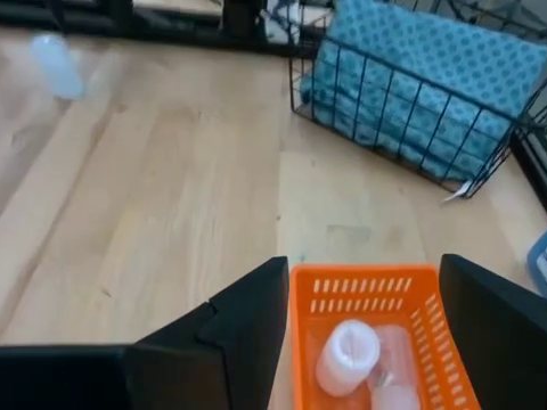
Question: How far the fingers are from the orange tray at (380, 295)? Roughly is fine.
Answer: About 18 cm

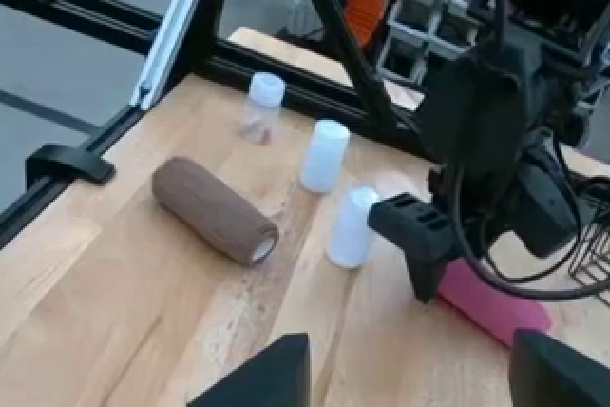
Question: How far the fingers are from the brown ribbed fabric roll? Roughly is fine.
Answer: About 37 cm

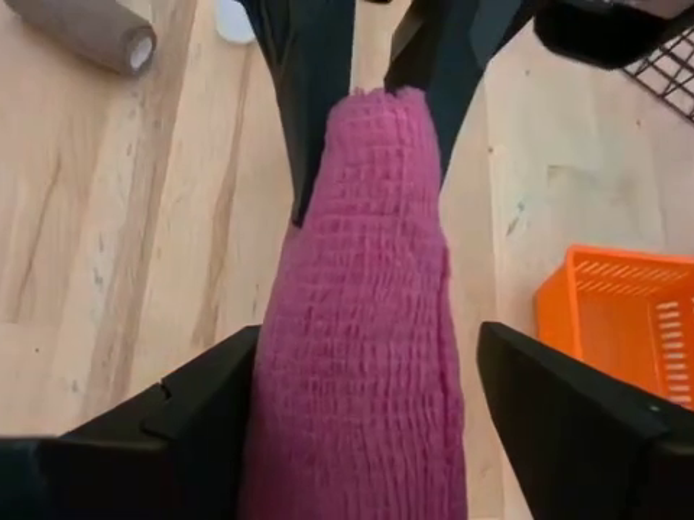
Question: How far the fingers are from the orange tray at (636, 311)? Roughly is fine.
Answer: About 31 cm

